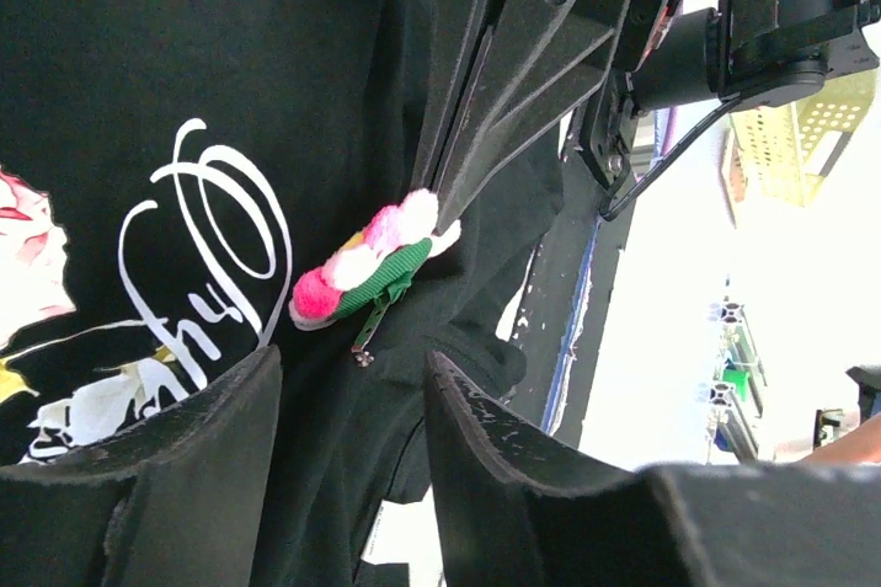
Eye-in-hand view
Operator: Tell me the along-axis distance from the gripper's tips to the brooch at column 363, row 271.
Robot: 22 millimeters
